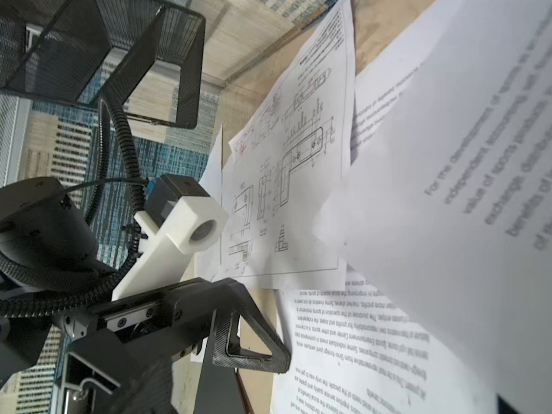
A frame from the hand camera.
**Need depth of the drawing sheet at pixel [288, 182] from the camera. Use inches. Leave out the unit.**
11

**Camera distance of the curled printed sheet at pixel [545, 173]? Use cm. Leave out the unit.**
9

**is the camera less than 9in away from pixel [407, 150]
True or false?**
True.

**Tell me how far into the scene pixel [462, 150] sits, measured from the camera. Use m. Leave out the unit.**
0.12

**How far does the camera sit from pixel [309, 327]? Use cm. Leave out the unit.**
21

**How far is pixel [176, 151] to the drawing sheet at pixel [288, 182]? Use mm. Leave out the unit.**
570

